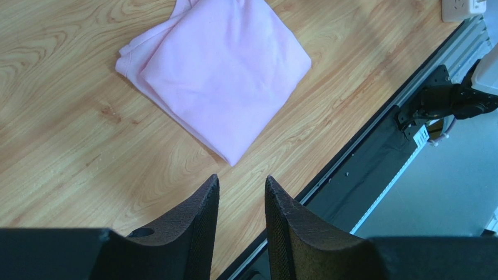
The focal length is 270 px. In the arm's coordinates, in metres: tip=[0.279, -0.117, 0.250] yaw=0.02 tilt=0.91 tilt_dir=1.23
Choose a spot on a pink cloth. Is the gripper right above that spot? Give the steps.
Pink cloth: at (217, 63)
Where the gripper would land: (169, 154)
Gap right in the image ≈ 0.065 m
Gap up in the image ≈ 0.129 m
Image right, in the arm's axes = (cos(yaw), sin(yaw)) = (cos(0.02), sin(0.02)) = (1.000, 0.020)
Image up, in the arm's axes = (-sin(yaw), cos(yaw)) = (-0.020, 1.000)
Move = gap right × image right + gap up × image up = 0.065 × (1.000, 0.020) + 0.129 × (-0.020, 1.000) = (0.062, 0.130) m
Goal = tip + move = (0.279, -0.117) + (0.062, 0.130) = (0.341, 0.013) m
Length of the move = √(0.062² + 0.130²) = 0.144 m
Lined up (within 0.02 m)? 0.144 ≥ 0.02, so no
